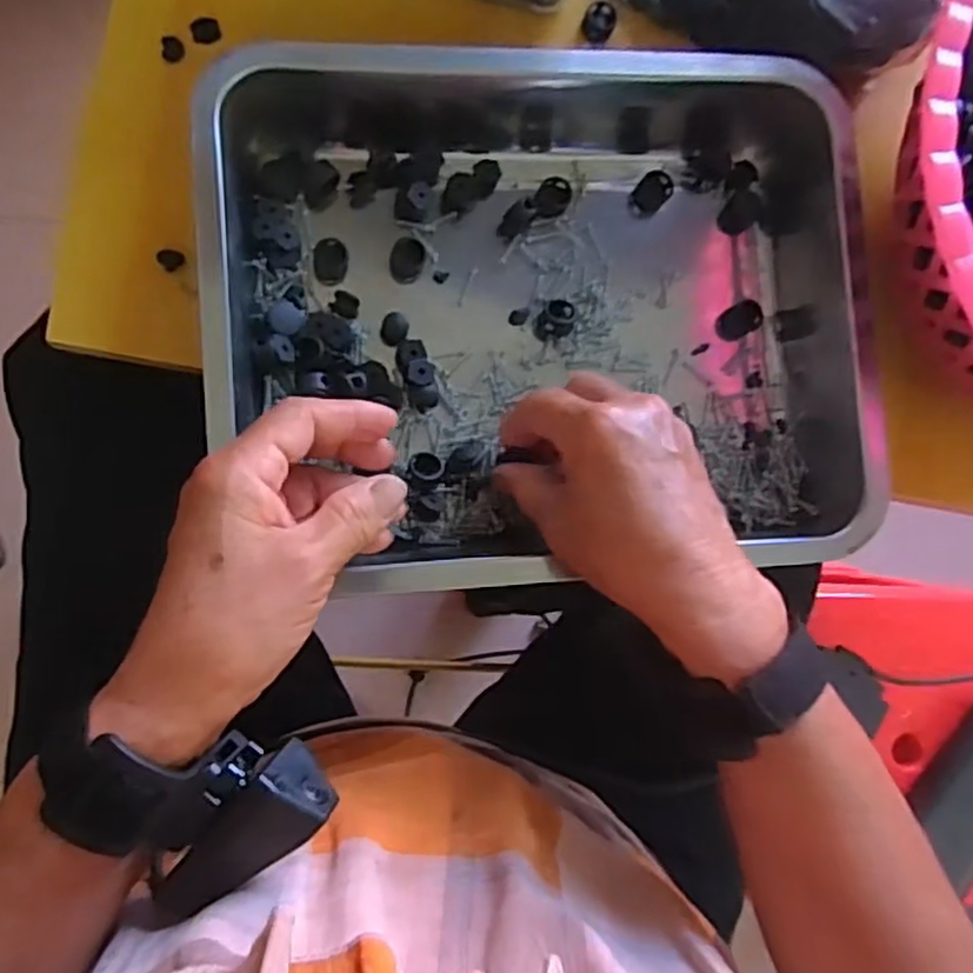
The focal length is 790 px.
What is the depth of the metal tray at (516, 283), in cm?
38.3
